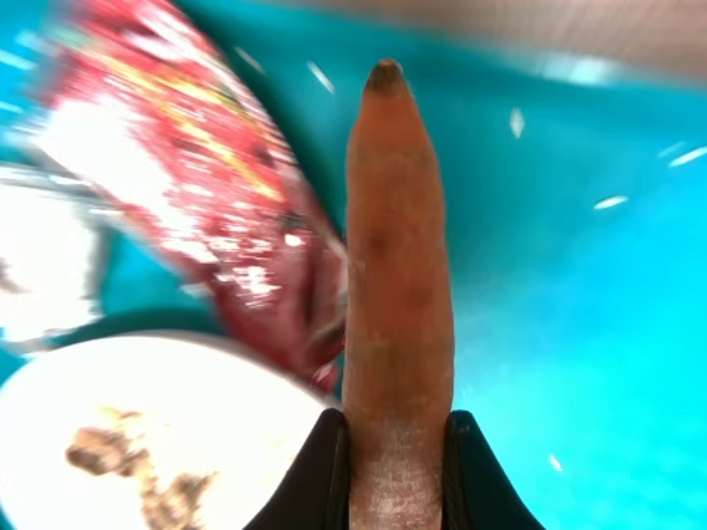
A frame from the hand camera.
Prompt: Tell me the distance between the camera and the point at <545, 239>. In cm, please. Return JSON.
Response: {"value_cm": 16.0}

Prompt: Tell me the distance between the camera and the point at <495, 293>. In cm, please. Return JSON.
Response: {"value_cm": 17.2}

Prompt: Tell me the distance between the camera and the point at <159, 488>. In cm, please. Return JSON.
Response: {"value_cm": 23.3}

